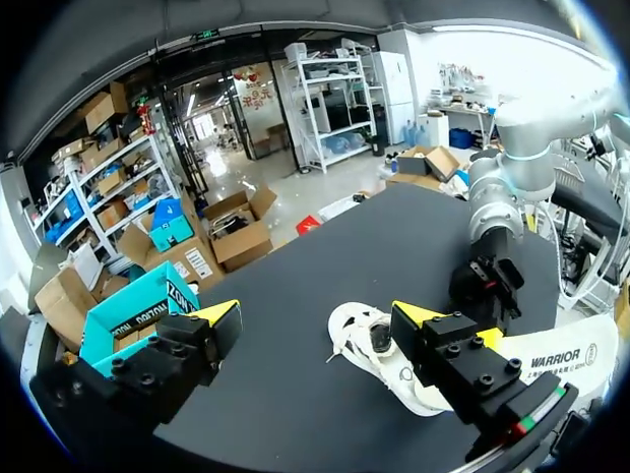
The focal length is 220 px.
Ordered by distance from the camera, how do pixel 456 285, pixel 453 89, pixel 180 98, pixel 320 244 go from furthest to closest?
1. pixel 453 89
2. pixel 180 98
3. pixel 320 244
4. pixel 456 285

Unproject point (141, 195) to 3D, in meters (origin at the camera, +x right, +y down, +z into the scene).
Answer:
(-1.982, -0.440, 1.833)

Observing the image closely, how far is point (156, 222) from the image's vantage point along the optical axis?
1.147 metres

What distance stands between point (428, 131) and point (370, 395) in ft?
12.032

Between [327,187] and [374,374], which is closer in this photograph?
[374,374]

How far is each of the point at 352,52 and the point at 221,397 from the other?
4054 mm

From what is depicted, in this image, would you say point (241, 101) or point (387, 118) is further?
point (387, 118)

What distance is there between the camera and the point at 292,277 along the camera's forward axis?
0.510m

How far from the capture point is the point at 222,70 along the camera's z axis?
2.352 meters

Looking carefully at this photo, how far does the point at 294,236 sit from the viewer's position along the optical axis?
201.7 centimetres

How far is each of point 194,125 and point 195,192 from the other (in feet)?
7.234

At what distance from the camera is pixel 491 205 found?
0.778 feet

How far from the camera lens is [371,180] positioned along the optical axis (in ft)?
8.652

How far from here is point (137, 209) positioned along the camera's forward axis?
1827 millimetres

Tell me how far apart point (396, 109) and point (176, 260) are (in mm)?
4040

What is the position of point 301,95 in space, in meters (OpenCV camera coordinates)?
(-0.205, -2.050, 2.636)

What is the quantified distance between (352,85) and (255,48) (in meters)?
1.753

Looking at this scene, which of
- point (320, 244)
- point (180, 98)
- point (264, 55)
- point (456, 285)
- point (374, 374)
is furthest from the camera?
point (180, 98)

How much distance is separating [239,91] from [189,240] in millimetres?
2452

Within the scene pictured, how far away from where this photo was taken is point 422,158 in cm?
120.7

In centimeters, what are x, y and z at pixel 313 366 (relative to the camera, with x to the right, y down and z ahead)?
(-0.3, 22.4, 32.0)

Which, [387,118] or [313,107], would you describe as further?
[387,118]

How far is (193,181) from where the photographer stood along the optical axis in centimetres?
217.9
